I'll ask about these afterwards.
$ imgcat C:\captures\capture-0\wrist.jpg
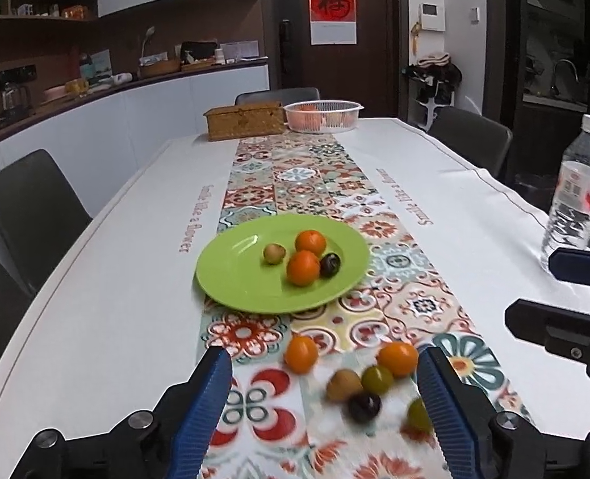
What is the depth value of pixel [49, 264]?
Roughly 0.895 m.
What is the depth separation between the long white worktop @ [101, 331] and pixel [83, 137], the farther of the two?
Roughly 0.977 m.
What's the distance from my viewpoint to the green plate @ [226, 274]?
Roughly 0.430 m.
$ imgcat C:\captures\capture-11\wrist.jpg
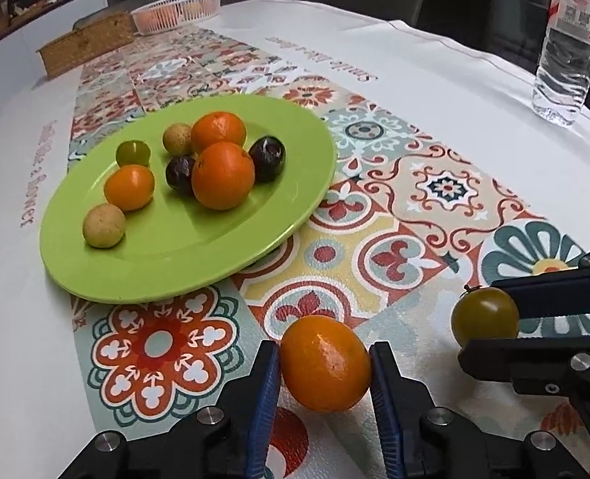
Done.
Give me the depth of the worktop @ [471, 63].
Roughly 0.407 m.
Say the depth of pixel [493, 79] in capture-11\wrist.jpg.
Roughly 0.367 m.
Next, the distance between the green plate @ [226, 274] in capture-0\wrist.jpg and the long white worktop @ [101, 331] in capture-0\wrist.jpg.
Roughly 0.176 m.
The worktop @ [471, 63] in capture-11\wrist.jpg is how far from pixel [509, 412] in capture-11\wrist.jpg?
Roughly 0.465 m.
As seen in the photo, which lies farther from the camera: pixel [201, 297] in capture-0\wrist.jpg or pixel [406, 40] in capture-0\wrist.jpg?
Pixel [406, 40] in capture-0\wrist.jpg.
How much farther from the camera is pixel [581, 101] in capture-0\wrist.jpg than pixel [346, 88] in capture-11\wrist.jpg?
1.812 m.
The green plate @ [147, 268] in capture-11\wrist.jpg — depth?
Roughly 0.177 m.
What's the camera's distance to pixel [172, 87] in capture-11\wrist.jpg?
Roughly 0.396 m.
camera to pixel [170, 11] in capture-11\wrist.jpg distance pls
Roughly 0.689 m.
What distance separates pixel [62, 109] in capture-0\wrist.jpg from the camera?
Roughly 1.171 m.
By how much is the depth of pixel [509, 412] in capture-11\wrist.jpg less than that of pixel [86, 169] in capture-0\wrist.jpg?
1.261 m.
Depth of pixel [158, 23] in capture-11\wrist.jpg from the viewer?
Roughly 0.712 m.
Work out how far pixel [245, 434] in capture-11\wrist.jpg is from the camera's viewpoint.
Roughly 0.074 m.
